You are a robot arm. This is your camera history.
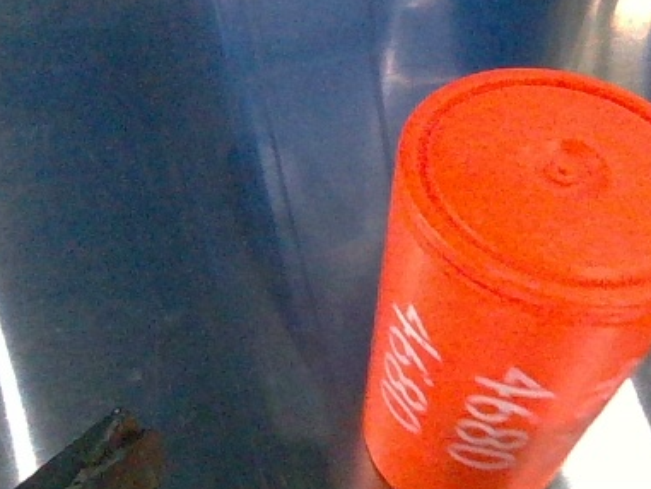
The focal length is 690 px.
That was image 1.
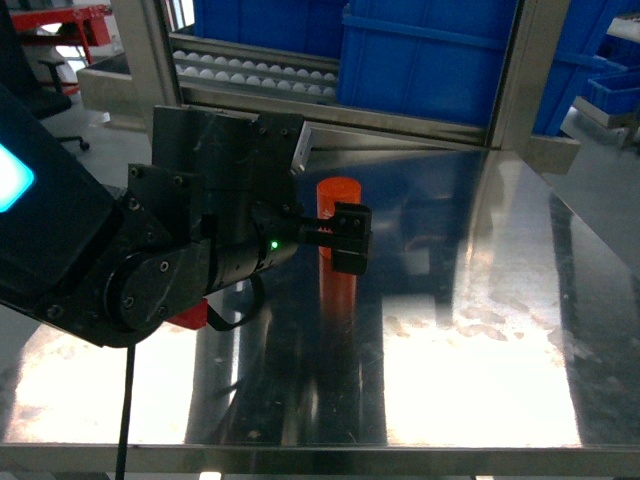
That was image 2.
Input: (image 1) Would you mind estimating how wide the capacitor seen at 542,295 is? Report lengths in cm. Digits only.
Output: 4.6
